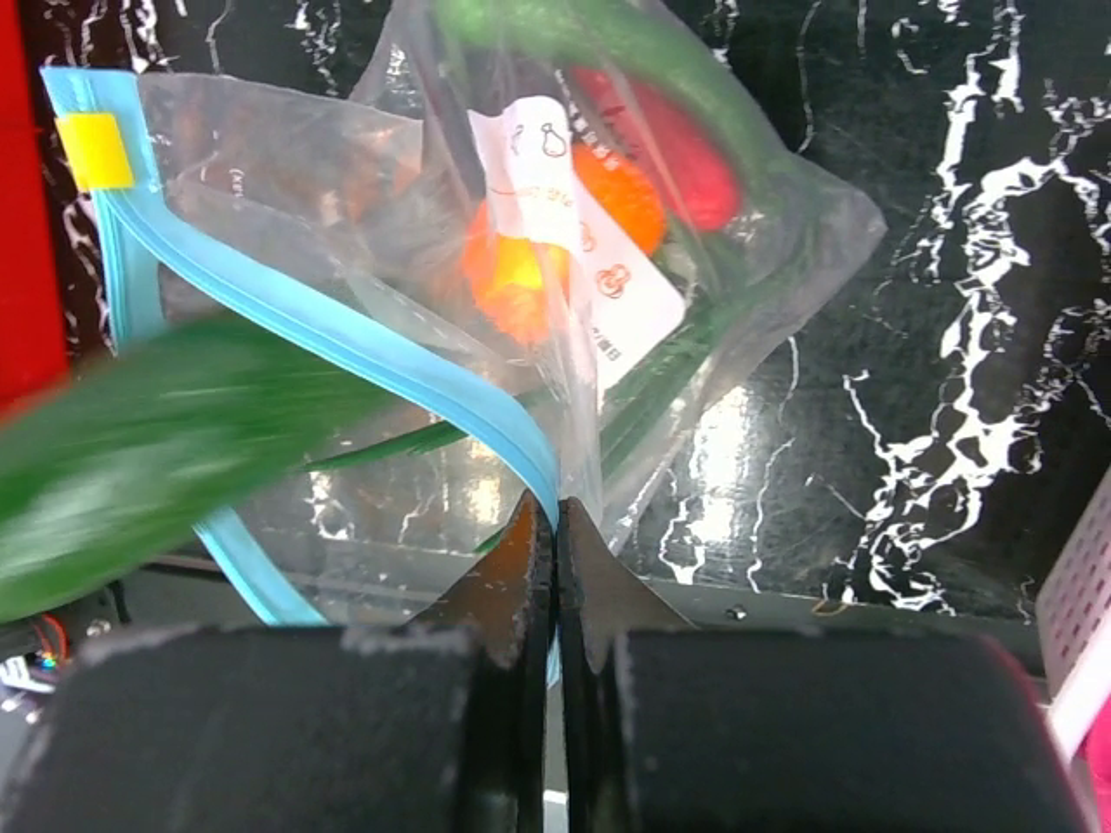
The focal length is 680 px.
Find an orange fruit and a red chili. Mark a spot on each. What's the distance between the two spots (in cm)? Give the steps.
Orange fruit: pixel (611, 177), depth ≈ 30.4 cm
Red chili: pixel (665, 143), depth ≈ 29.8 cm
Difference across the image ≈ 2.7 cm
Depth difference = 30.4 - 29.8 = 0.6 cm
Straight-line distance = √(difference across the image² + depth difference²) = √(2.7² + 0.6²) = 2.8 cm
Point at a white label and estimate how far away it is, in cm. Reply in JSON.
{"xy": [631, 320], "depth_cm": 31.4}
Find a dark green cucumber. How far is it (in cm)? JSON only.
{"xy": [183, 426], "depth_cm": 15.5}
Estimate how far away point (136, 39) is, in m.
0.345
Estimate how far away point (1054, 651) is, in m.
0.278
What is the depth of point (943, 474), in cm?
32.1
